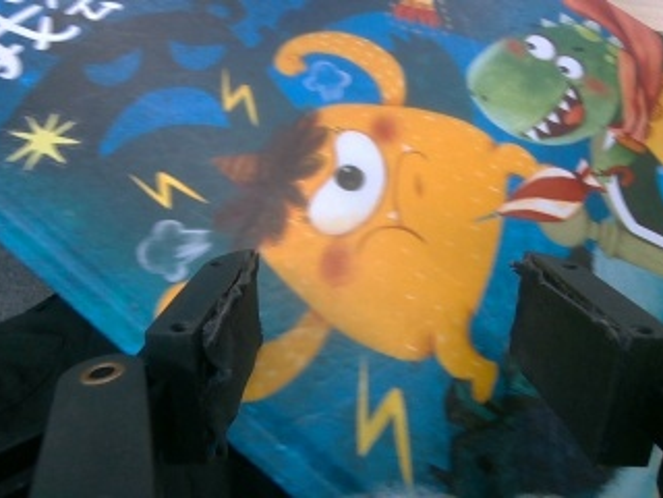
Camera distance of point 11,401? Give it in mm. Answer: Around 251mm.
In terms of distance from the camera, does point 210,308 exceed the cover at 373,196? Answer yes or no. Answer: no
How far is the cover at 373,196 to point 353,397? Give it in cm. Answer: I'd say 5.6cm.
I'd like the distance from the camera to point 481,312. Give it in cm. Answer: That's 12.1cm.
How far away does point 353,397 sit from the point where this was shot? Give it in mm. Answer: Close to 109mm.
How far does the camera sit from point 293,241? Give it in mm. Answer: Roughly 121mm from the viewpoint.
